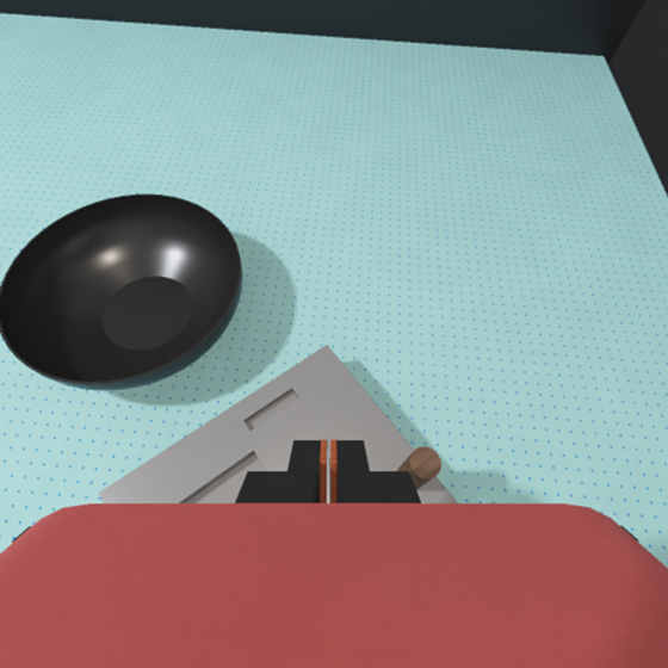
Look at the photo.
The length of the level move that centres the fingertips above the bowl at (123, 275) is 7.7 inches.
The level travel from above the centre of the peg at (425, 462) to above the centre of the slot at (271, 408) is 3.5 inches.
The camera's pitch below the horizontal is 61°.
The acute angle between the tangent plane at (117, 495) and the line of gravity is 90°.
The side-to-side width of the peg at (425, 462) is 0.6 inches.
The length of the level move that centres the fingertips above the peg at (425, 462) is 1.9 inches.
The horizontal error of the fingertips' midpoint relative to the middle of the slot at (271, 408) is 2.4 inches.
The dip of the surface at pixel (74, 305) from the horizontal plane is 28°.
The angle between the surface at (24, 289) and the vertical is 19°.
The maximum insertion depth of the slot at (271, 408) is 0.2 inches.
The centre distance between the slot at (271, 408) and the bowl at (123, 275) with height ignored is 5.3 inches.
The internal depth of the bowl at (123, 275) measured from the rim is 1.7 inches.
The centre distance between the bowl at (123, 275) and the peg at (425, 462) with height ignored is 8.8 inches.
